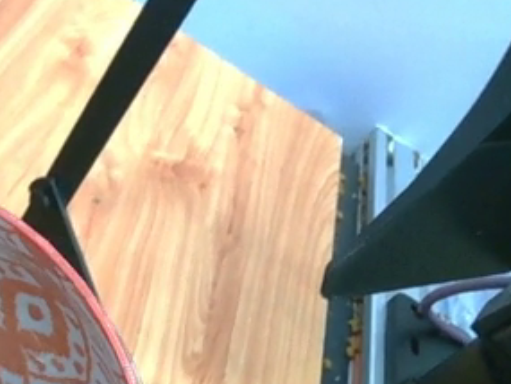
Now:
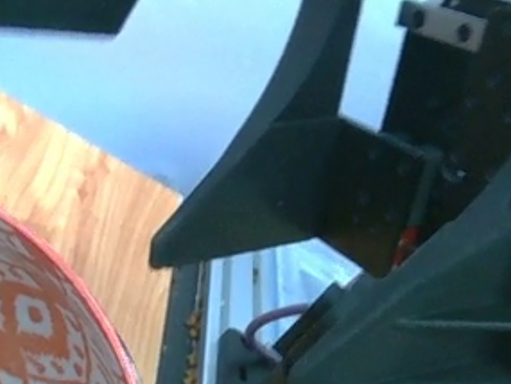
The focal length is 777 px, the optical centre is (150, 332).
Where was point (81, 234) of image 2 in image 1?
[240, 178]
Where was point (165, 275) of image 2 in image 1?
[329, 236]
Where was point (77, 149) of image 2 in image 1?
[232, 81]
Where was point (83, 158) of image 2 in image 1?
[238, 91]
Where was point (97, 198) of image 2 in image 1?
[254, 137]
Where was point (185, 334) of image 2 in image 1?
[349, 297]
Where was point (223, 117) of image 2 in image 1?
[394, 47]
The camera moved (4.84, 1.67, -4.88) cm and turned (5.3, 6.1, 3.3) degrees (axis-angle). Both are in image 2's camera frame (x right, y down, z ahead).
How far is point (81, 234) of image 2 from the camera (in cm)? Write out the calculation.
Match in image 1: (240, 178)
Lens distortion: small
Without the rotation = (240, 178) rotated by (-5.3, -6.1, -3.3) degrees = (149, 250)
Disparity in x = 149 − 81 = 68 px
Pixels from centre = 149 − 150 = -1 px
Depth = (focal length × move right − pixels from centre × move ahead) ÷ disparity = (777 × 4.84 − (-1) × (-4.88)) ÷ 68 = (3760.68 − 4.88) ÷ 68 = 3755.8 ÷ 68 = 55.2 cm
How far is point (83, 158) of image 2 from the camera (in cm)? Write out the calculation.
Match in image 1: (238, 91)
Lens distortion: small
Without the rotation = (238, 91) rotated by (-5.3, -6.1, -3.3) degrees = (142, 167)
Disparity in x = 142 − 83 = 59 px
Pixels from centre = 142 − 150 = -8 px
Depth = (focal length × move right − pixels from centre × move ahead) ÷ disparity = (777 × 4.84 − (-8) × (-4.88)) ÷ 59 = (3760.68 − 39.04) ÷ 59 = 3721.64 ÷ 59 = 63.1 cm
